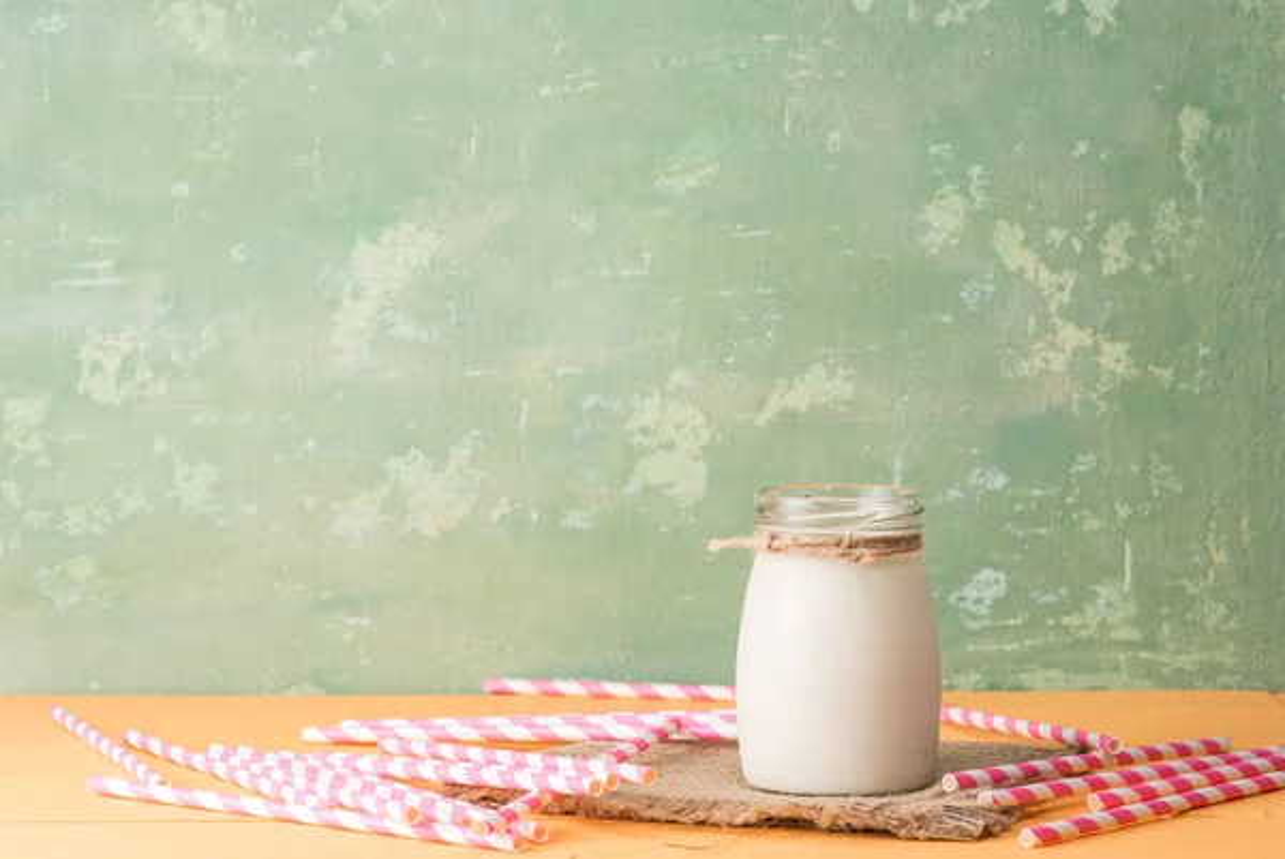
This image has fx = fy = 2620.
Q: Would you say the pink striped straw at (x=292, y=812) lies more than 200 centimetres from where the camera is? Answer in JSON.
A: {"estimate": false}
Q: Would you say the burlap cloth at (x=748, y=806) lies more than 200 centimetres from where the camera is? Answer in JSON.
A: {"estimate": false}
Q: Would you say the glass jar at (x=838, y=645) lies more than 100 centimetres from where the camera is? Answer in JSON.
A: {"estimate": false}
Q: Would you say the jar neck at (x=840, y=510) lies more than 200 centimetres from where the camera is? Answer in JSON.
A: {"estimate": false}
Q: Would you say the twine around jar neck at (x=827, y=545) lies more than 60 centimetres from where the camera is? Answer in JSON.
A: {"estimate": true}
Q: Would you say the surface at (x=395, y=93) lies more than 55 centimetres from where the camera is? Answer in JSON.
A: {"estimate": true}
